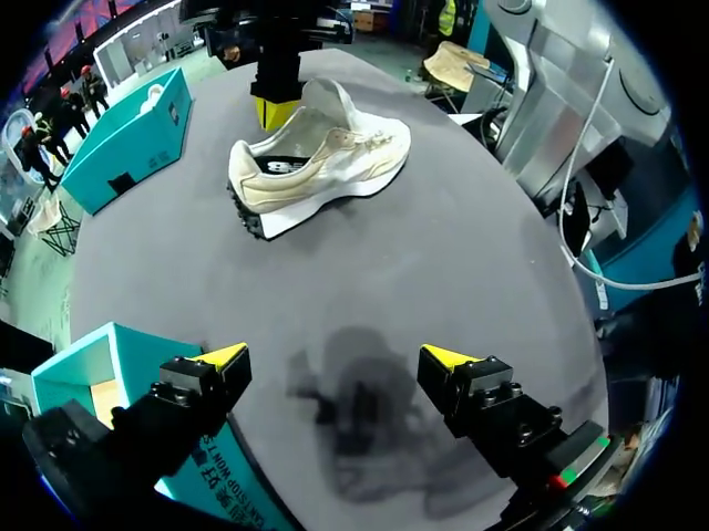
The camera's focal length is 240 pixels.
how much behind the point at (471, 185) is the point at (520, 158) 8.0 inches more distance.
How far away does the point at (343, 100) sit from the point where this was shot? It's about 7.7 inches away.
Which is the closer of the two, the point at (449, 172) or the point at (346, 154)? The point at (346, 154) is closer.
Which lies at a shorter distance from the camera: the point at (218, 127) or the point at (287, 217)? Looks like the point at (287, 217).
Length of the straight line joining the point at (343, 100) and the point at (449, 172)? approx 9.8 inches
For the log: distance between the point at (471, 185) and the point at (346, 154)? 9.6 inches
